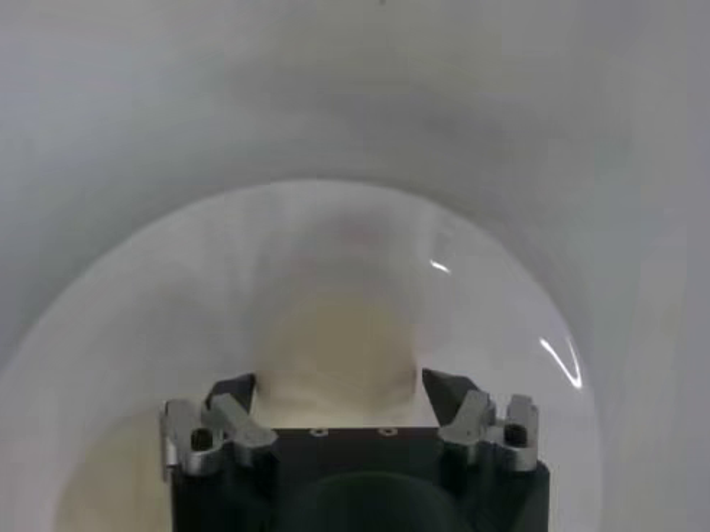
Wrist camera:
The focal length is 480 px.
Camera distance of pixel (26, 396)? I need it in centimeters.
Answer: 18.7
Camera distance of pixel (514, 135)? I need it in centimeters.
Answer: 27.8
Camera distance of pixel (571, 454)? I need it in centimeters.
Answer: 26.8
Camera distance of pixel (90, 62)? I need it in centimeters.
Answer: 20.9
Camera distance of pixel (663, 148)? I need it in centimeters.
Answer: 31.0
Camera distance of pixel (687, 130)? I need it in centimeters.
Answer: 31.6
